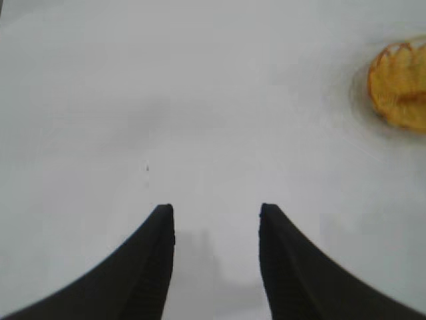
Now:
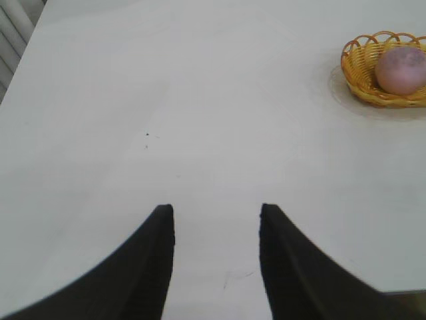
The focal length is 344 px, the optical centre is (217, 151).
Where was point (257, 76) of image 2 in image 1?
[268, 88]
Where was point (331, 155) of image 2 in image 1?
[347, 196]
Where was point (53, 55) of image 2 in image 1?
[28, 63]
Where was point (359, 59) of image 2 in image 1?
[388, 74]
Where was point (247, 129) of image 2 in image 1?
[256, 165]
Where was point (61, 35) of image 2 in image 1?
[32, 31]
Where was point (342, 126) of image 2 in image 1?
[361, 158]
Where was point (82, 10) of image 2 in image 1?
out of view
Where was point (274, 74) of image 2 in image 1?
[287, 85]
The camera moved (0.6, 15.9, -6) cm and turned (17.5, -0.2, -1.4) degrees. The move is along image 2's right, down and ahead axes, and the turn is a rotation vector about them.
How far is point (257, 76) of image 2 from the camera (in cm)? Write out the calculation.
Match in image 1: (268, 88)
Lens distortion: small
Without the rotation = (268, 88) rotated by (-17.5, 0.2, 1.4) degrees = (269, 195)
Shift in y = 195 - 76 = 119 px
Pixels from centre = 195 - 151 = 44 px
Depth = (focal length * move down - pixels from centre * move ahead) / shift = (344 * 15.9 - 44 * (-6)) / 119 = (5469.6 - (-264)) / 119 = 5733.6 / 119 = 48.2 cm
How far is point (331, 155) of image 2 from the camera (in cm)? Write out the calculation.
Match in image 1: (347, 196)
Lens distortion: small
Without the rotation = (347, 196) rotated by (-17.5, 0.2, 1.4) degrees = (358, 315)
Shift in y = 315 - 155 = 160 px
Pixels from centre = 315 - 151 = 164 px
Depth = (focal length * move down - pixels from centre * move ahead) / shift = (344 * 15.9 - 164 * (-6)) / 160 = (5469.6 - (-984)) / 160 = 6453.6 / 160 = 40.3 cm
